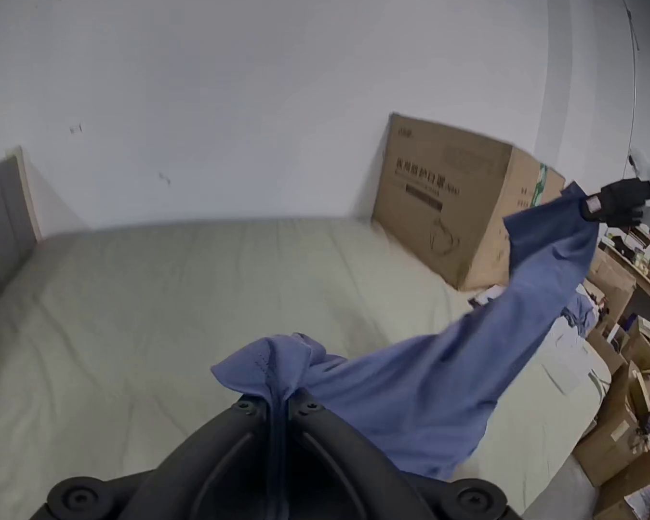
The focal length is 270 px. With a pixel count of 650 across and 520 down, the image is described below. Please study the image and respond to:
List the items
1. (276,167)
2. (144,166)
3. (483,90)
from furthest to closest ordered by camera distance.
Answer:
(483,90) > (276,167) > (144,166)

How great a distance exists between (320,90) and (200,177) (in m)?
0.569

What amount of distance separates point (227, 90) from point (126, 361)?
89.4 cm

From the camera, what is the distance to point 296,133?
0.989 metres

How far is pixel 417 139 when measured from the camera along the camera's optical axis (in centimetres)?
99.4

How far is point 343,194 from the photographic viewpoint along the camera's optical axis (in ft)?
3.993

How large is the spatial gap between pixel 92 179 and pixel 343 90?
102.7 cm

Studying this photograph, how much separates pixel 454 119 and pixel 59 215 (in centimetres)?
188.8

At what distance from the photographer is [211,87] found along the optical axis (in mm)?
773

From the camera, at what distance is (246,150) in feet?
3.098

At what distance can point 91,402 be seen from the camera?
0.302 meters

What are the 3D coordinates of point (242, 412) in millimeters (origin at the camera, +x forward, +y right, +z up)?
(79, -26, -51)

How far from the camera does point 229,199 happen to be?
3.326 feet

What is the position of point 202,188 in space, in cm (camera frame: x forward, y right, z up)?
(94.4, -45.5, 27.8)

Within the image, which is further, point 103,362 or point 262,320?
point 262,320

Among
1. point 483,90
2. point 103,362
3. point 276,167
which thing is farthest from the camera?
point 483,90

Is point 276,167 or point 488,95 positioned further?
point 488,95

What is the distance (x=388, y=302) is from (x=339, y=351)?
24.1 centimetres

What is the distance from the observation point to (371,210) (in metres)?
1.323

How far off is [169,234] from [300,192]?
1.823ft

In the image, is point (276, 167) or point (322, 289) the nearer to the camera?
point (322, 289)

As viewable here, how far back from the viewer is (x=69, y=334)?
39.5cm

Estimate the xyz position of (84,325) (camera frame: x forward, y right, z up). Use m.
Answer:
(0.430, -0.526, -0.143)
